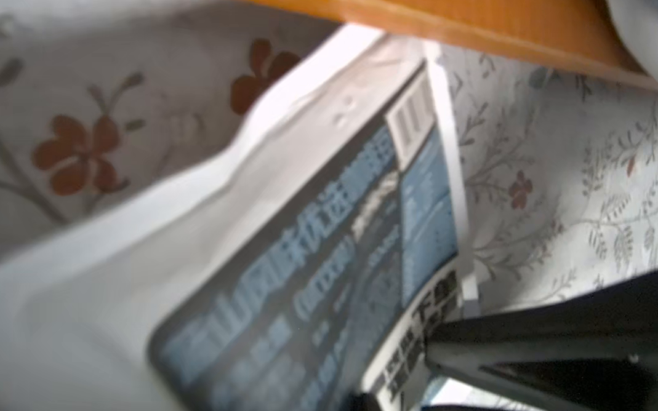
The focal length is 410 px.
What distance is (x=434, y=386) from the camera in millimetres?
120

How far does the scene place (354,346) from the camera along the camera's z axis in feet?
0.298

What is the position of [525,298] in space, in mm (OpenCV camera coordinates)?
(76, 33, 162)

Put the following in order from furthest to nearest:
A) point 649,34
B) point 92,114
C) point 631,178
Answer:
point 631,178 → point 649,34 → point 92,114

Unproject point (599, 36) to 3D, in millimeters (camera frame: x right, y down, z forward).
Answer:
(74, -43, 111)

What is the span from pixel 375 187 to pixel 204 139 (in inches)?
1.41

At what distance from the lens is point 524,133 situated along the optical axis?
0.143 meters

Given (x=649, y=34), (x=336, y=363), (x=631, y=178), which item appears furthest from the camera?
(x=631, y=178)

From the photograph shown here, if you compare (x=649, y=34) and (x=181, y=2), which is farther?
(x=649, y=34)

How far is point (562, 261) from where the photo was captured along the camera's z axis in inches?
7.00

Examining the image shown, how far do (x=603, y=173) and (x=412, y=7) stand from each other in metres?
0.165

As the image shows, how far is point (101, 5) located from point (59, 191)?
0.092ft

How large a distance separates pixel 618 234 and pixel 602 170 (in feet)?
0.142

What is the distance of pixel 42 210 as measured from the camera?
64 mm

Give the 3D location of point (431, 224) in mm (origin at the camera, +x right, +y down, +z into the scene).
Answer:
(26, 4, 107)

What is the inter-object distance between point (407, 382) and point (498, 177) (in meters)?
0.069

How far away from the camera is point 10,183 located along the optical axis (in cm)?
6.1

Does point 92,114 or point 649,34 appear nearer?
point 92,114

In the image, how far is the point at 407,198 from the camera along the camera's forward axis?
0.319 ft

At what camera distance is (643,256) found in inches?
9.44

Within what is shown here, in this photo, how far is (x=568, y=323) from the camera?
0.092 metres

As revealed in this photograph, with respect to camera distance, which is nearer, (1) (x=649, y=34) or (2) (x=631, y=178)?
(1) (x=649, y=34)
